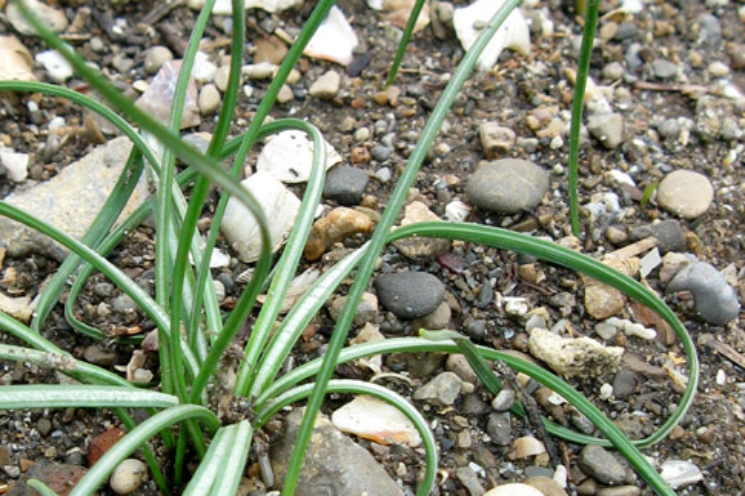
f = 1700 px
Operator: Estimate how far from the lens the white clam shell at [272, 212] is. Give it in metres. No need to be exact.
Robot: 0.29 m
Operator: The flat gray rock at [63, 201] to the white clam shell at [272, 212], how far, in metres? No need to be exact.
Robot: 0.04 m
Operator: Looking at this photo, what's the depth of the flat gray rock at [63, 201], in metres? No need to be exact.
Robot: 0.29 m
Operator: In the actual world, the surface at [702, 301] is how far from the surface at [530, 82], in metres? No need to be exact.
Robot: 0.06 m
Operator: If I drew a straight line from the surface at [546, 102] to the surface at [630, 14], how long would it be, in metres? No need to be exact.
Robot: 0.03 m
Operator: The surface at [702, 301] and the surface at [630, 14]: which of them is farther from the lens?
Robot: the surface at [630, 14]
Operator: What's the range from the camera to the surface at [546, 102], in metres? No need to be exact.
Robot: 0.31 m
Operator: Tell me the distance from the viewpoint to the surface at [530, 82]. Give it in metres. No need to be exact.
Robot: 0.31 m
